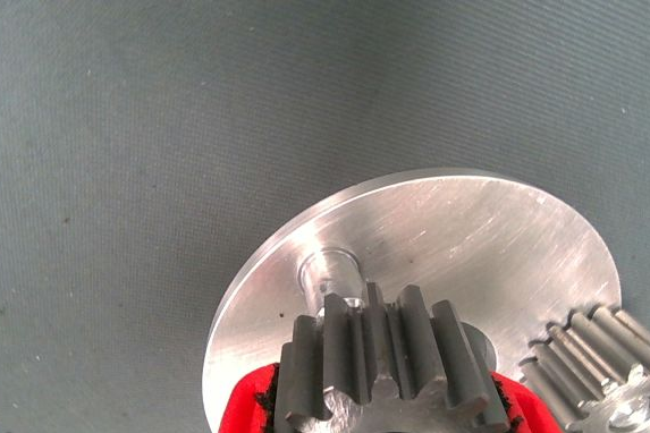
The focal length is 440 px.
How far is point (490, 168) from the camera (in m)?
0.118
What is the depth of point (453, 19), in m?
0.097
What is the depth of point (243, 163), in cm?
10.5
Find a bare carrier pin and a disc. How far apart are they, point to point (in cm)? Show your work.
Bare carrier pin: at (327, 273), depth ≈ 11.0 cm
Disc: at (444, 244), depth ≈ 12.1 cm
Difference in the image plane ≈ 3.3 cm
Depth difference = 12.1 − 11.0 = 1.1 cm
Straight-line distance = √(difference in the image plane² + depth difference²) = √(3.3² + 1.1²) = 3.5 cm
